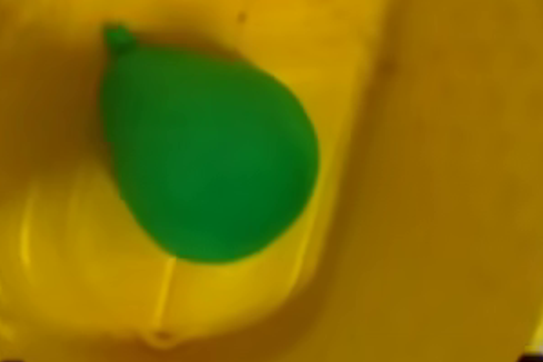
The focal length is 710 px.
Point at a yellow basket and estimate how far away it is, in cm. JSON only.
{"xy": [454, 219], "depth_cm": 22.9}
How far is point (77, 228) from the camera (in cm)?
26.5
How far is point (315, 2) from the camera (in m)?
0.255
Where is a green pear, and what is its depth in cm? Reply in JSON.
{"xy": [204, 148], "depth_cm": 20.5}
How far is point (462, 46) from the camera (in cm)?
23.0
